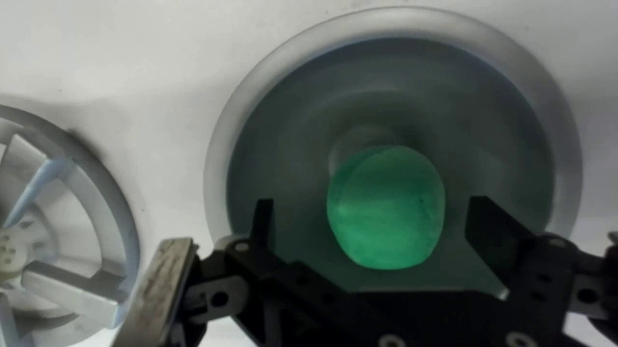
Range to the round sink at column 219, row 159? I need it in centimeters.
The camera is 16.2 cm from the round sink at column 219, row 159.
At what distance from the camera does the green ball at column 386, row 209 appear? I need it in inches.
I'd say 5.7 in.
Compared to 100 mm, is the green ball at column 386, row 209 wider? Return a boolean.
false
